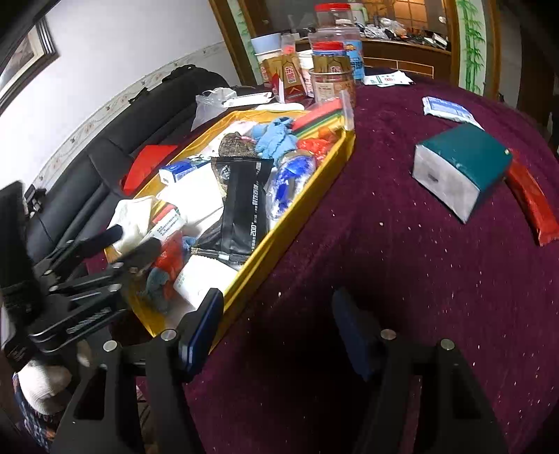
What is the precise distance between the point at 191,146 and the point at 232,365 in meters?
0.32

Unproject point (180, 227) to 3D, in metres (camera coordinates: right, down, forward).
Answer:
(-0.099, -0.008, 0.200)

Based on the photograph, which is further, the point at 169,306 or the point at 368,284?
the point at 169,306

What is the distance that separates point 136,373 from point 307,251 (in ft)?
0.54

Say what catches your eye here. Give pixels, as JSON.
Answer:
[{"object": "teal tissue box", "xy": [461, 168]}, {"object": "red packet", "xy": [531, 206]}, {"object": "blue-white pack", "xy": [447, 108]}]

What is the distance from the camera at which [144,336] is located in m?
0.17

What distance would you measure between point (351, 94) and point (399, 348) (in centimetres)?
39.0

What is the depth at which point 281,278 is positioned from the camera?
0.609 feet

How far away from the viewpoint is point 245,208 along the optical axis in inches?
7.87

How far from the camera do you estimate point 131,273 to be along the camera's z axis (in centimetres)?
13.2

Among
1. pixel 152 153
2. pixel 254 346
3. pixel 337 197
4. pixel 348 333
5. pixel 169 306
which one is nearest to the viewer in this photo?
pixel 348 333

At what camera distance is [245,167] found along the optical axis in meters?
0.23

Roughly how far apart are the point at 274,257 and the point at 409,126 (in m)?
0.31

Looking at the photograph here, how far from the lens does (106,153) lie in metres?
0.79

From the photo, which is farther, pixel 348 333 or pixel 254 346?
pixel 254 346

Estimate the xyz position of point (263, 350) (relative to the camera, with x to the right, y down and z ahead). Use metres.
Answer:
(-0.013, 0.091, 0.152)

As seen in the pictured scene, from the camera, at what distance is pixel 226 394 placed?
0.438 feet

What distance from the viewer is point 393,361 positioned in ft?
0.19
